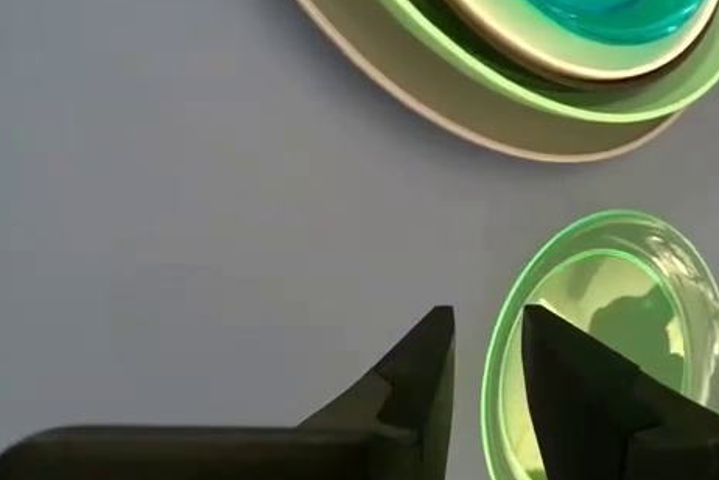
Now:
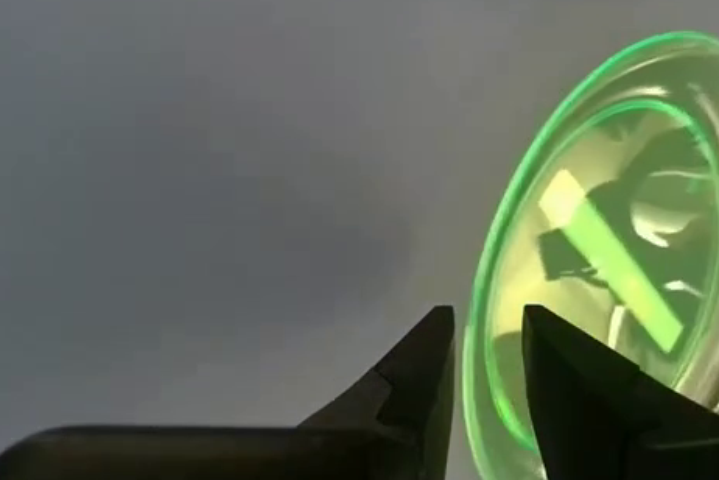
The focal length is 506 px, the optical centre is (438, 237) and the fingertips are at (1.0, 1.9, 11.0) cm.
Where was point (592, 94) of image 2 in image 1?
[555, 249]
